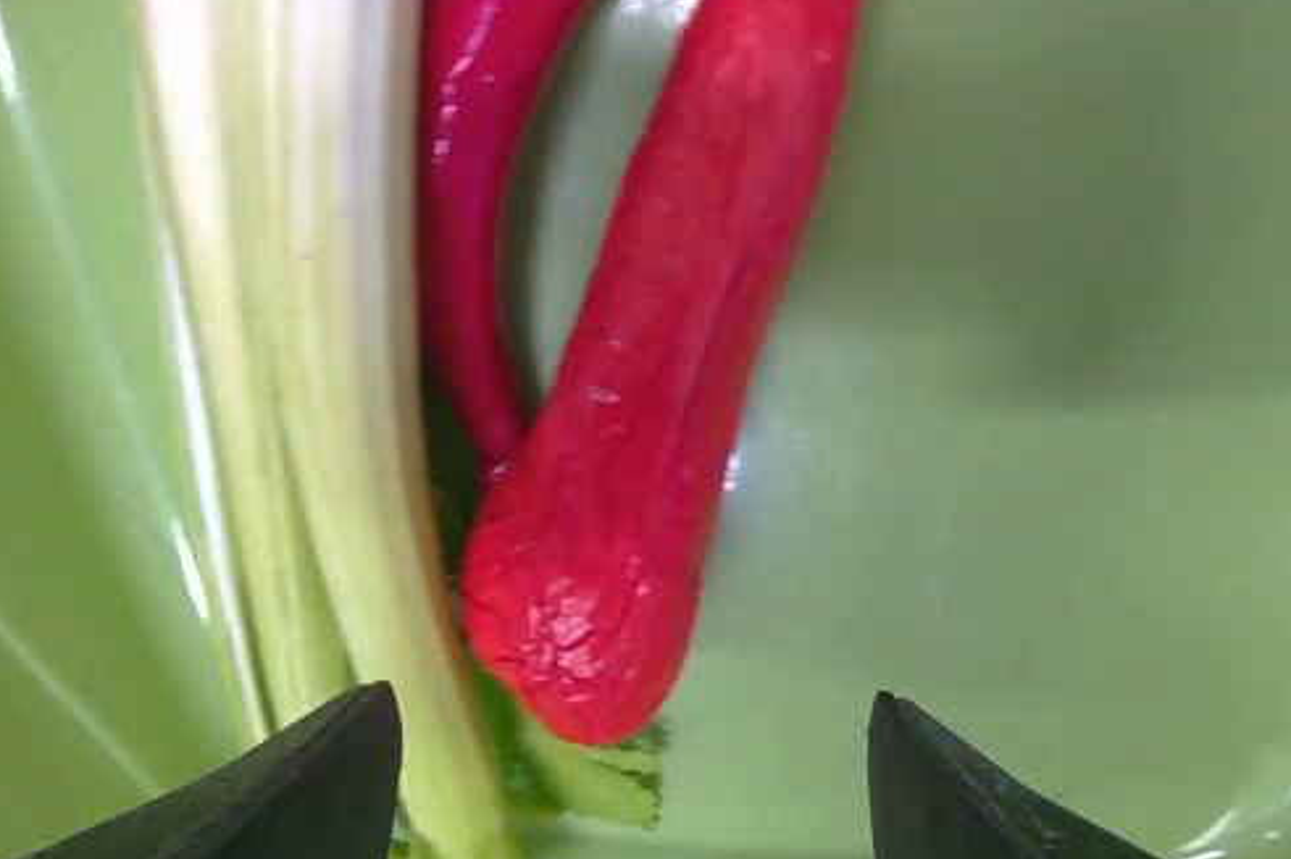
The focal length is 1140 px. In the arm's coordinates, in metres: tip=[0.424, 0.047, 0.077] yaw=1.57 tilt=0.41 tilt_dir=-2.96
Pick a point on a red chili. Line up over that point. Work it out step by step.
Red chili: pixel (595, 524)
Spot straight below the gripper: (657, 611)
Offset right in the image ~ -0.009 m
Offset up in the image ~ 0.015 m
Image right, in the arm's axes = (cos(yaw), sin(yaw)) = (cos(1.57), sin(1.57)) = (0.001, 1.000)
Image up, in the arm's axes = (-sin(yaw), cos(yaw)) = (-1.000, 0.001)
Move = offset right * image right + offset up * image up = -0.009 * (0.001, 1.000) + 0.015 * (-1.000, 0.001) = (-0.015, -0.009) m
Goal = tip + move = (0.424, 0.047) + (-0.015, -0.009) = (0.409, 0.038) m
Distance to move = sqrt((-0.015)**2 + (-0.009)**2) = 0.017 m
Lined up before the move (within 0.02 m)? 0.017 < 0.02, so yes
